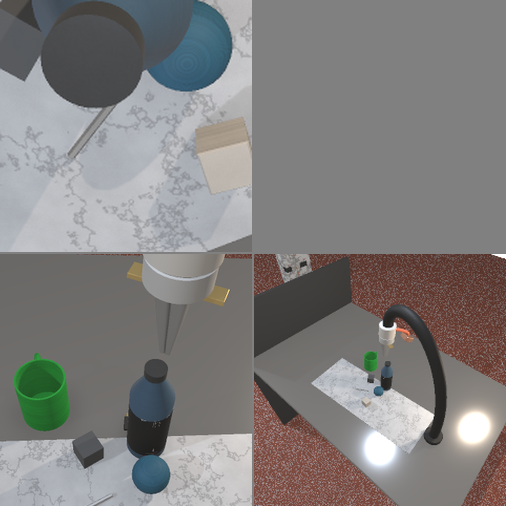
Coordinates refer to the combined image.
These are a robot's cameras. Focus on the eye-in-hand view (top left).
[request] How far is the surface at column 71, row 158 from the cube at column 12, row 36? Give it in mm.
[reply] 112mm.
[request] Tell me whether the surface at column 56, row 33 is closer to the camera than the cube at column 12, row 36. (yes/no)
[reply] Yes.
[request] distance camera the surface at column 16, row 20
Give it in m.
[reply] 0.331m.
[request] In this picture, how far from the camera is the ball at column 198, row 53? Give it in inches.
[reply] 12.2in.
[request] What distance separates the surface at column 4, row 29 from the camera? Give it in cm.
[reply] 33.5cm.
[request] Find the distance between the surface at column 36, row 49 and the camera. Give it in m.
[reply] 0.339m.
